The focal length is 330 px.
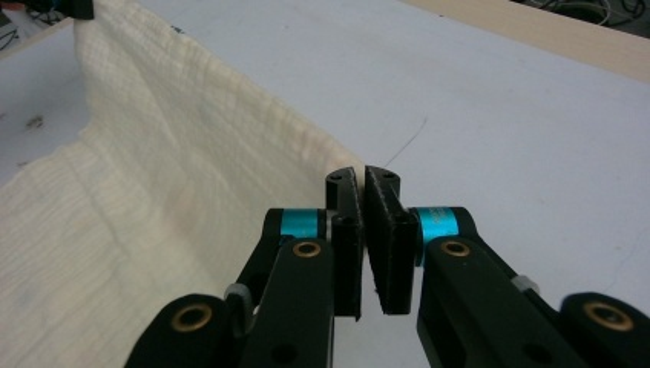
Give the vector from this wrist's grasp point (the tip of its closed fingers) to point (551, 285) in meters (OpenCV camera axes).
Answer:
(0.103, 0.044, 0.050)

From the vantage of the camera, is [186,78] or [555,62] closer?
[186,78]

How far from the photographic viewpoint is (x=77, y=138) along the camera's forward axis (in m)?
0.296

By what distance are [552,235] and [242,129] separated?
0.181 m

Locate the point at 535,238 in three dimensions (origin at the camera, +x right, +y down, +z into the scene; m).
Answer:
(0.113, 0.029, 0.177)

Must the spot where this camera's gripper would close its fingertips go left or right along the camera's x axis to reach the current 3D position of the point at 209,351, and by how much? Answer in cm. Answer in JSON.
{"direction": "left", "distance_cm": 2.6}

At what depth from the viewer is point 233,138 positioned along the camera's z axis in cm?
20.2

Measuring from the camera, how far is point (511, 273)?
6.8cm

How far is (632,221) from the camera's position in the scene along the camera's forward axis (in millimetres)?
173

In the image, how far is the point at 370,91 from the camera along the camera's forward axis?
263 millimetres

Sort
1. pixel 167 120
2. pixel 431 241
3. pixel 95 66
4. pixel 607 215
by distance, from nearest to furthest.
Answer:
pixel 431 241, pixel 607 215, pixel 167 120, pixel 95 66

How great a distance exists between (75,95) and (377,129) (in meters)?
0.311

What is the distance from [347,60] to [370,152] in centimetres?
10.6

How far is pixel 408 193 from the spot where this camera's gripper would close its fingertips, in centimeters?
10.3

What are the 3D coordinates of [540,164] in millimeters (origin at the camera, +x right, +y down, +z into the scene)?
(131, -11, 201)

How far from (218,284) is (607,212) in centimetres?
21.9

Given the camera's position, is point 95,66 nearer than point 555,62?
No

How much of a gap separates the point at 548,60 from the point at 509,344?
271 mm

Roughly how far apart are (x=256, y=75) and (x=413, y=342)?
247 millimetres

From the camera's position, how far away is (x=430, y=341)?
7.3 cm

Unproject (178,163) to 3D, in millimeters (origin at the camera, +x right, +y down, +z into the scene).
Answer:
(-104, -14, 236)

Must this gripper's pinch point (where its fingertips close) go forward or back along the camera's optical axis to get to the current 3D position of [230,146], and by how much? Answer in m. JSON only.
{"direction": "forward", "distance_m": 0.092}

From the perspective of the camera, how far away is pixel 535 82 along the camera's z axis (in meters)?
0.238

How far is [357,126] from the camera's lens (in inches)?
9.60

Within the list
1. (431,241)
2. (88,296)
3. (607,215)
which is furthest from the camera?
(88,296)

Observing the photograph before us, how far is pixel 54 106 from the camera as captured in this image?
33.2 centimetres
